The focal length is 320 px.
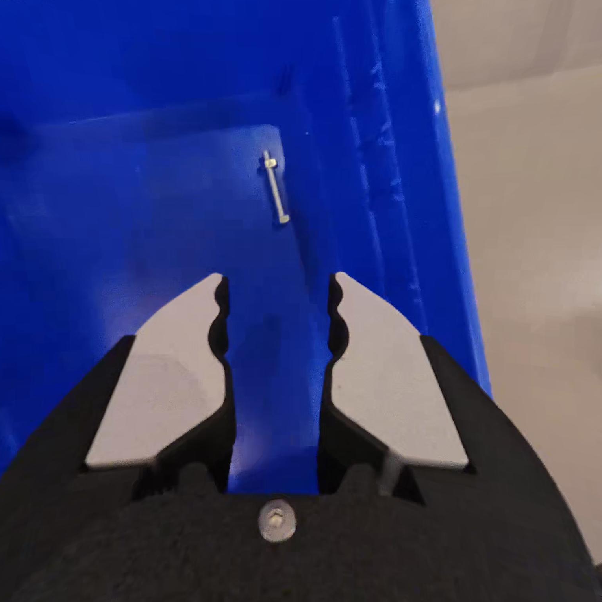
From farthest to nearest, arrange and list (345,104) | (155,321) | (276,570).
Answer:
(345,104) > (155,321) > (276,570)

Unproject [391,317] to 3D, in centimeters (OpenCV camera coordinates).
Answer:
(2.8, 0.5, 10.2)

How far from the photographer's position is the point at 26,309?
0.162m

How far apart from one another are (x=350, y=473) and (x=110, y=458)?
0.046 metres

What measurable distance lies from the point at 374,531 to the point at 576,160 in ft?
1.063

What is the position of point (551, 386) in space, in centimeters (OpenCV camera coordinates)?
(20.3, 7.0, 27.4)

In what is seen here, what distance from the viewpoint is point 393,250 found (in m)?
0.158

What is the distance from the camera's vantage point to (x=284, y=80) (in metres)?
0.189

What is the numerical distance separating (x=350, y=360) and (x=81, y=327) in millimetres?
173

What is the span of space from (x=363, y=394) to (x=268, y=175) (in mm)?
158

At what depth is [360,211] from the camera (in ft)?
0.578

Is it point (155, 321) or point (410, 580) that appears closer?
point (410, 580)

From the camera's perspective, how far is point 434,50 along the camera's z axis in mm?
113

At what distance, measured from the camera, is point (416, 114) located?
123 millimetres

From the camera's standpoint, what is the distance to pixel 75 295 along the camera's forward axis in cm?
17.8

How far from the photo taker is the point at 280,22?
5.82 inches

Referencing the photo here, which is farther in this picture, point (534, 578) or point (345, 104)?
point (345, 104)

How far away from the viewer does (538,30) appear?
24.1 cm

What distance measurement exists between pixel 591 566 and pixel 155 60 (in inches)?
8.55

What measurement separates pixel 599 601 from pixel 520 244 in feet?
0.839

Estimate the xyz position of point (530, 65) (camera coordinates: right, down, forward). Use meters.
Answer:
(0.166, -0.172, 0.242)

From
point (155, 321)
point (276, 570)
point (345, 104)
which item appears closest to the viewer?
point (276, 570)
